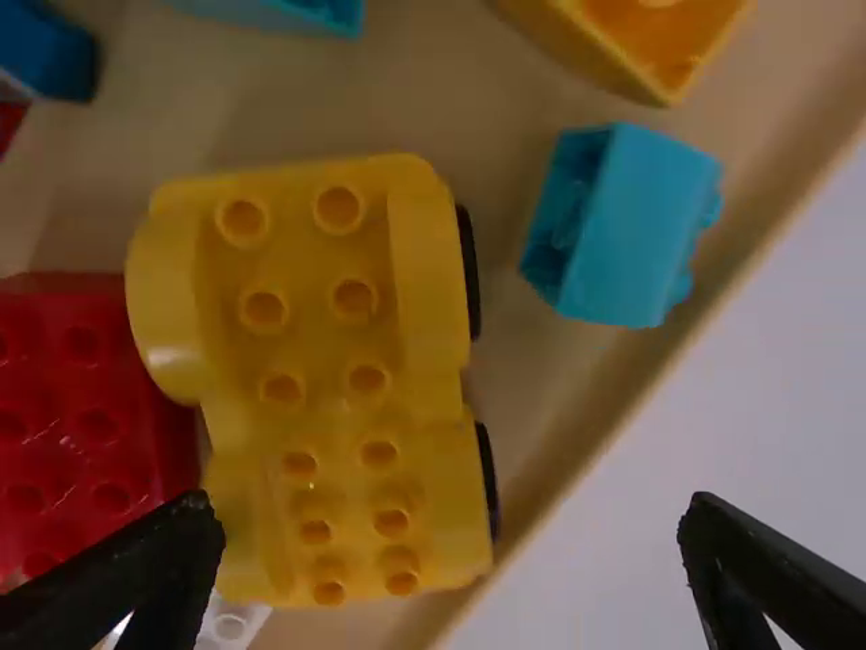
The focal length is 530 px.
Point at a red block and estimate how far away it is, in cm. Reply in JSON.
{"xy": [81, 406], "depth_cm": 10.2}
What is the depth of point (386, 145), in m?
0.11
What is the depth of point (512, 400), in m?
0.13
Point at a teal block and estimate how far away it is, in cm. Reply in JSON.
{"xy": [629, 224], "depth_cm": 8.7}
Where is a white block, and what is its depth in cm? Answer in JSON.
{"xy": [233, 626], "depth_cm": 13.7}
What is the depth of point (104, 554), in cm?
6.8
